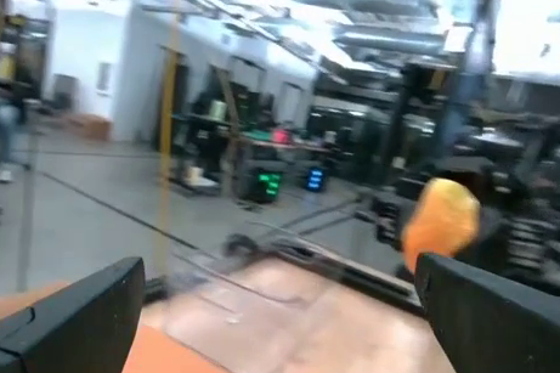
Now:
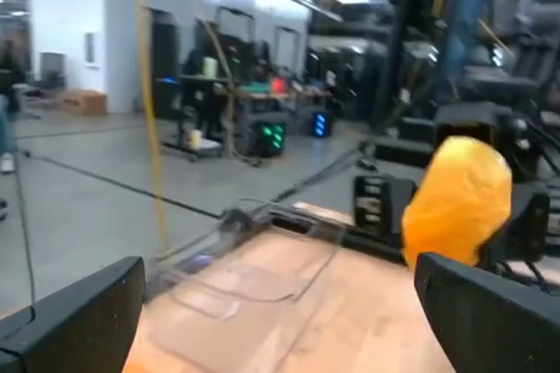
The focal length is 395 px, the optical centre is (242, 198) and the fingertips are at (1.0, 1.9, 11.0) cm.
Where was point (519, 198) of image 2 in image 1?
[488, 225]
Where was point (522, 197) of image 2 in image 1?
[492, 225]
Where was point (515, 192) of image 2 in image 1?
[484, 220]
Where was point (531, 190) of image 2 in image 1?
[500, 221]
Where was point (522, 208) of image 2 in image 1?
[491, 233]
